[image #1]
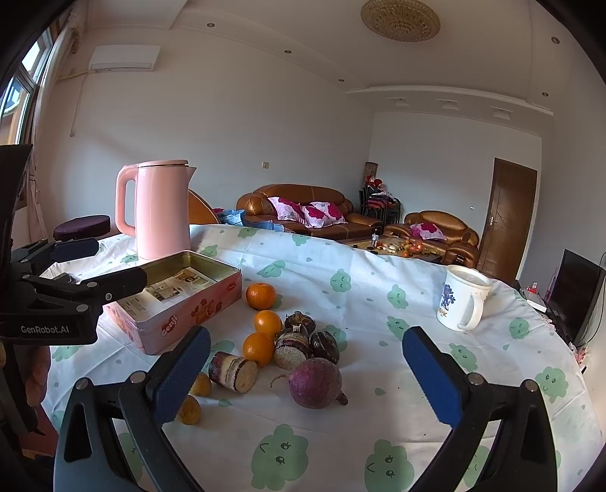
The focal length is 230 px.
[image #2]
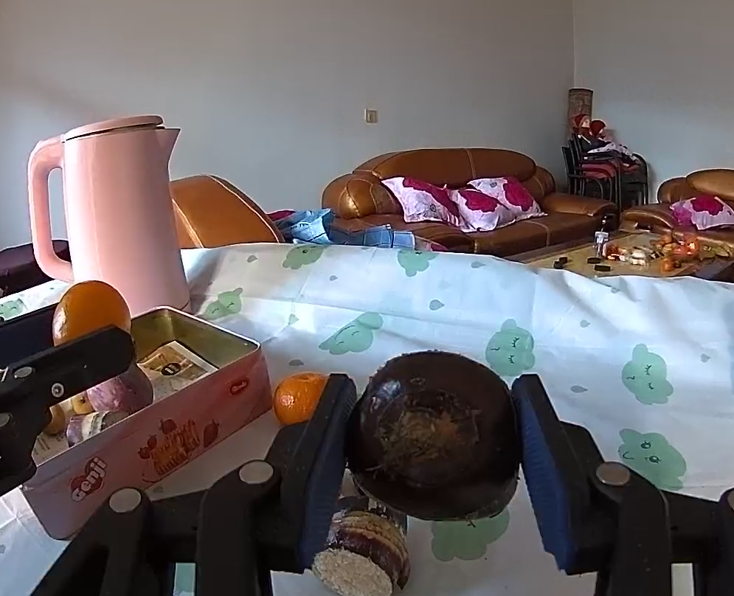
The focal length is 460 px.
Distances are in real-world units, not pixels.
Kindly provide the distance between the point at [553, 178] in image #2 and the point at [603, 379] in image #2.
4.14 metres

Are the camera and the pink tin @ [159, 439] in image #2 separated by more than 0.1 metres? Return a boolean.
true

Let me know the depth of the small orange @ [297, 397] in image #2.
0.28 metres

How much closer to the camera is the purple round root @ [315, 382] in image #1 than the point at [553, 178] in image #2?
3.78 metres

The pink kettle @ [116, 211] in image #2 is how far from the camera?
0.41 metres

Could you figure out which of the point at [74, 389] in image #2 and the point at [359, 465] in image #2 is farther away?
the point at [74, 389] in image #2

